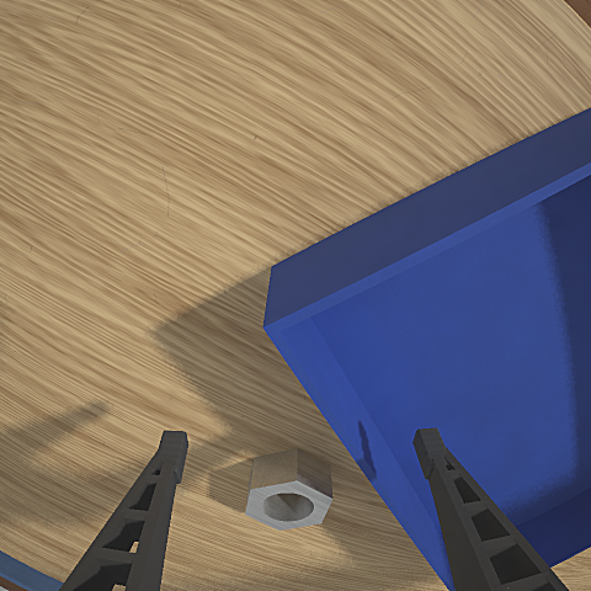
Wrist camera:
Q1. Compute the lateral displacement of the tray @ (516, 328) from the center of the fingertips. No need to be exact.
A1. About 9 cm to the right.

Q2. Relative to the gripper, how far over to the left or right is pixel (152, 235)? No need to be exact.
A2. 5 cm to the left.

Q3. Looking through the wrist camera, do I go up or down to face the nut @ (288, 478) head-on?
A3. Down, in the image.

